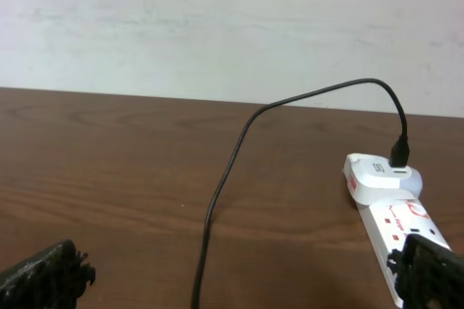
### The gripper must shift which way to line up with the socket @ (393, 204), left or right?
Right

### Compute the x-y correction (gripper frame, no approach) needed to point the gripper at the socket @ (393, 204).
16.0 cm right; 11.0 cm down

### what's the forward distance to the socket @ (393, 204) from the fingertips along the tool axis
Roughly 19.8 cm

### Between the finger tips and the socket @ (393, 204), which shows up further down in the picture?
The finger tips

